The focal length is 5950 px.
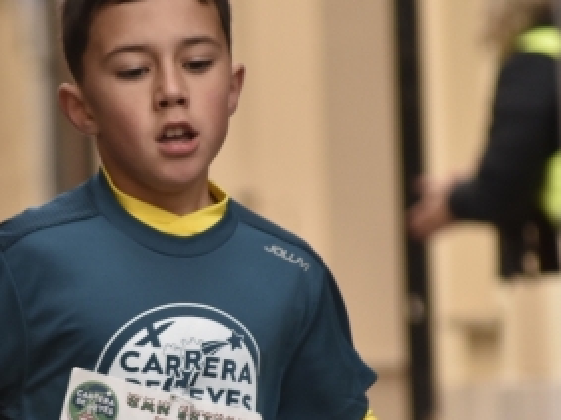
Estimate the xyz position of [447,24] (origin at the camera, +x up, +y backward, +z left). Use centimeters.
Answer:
(88, -2821, -79)

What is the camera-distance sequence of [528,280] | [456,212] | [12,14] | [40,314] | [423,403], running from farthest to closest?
[12,14] > [423,403] > [528,280] > [456,212] > [40,314]

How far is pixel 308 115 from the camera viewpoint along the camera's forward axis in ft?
96.0

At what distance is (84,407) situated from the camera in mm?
8227

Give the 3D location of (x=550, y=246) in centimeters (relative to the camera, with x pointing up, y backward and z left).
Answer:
(-12, -1939, -88)

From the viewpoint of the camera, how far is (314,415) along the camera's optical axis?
28.2 feet

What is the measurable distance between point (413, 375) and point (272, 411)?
19.8m

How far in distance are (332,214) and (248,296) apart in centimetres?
2039

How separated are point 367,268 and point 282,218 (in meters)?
1.24

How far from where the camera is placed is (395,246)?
2888cm

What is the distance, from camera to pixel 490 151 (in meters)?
19.0

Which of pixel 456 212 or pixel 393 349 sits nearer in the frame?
pixel 456 212

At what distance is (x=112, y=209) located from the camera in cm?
835

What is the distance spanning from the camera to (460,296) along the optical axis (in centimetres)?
2773

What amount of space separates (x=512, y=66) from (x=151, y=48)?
444 inches

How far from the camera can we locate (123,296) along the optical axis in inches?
323

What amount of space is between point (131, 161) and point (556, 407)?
14718mm

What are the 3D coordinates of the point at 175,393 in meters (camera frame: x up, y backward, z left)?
(-0.25, -8.24, 0.15)

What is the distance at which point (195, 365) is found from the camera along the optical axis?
8.23m

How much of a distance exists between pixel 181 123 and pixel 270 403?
487 millimetres

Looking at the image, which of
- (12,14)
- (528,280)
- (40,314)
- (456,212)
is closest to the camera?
(40,314)

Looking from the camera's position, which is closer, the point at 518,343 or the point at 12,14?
the point at 518,343

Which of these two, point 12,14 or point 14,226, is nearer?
point 14,226
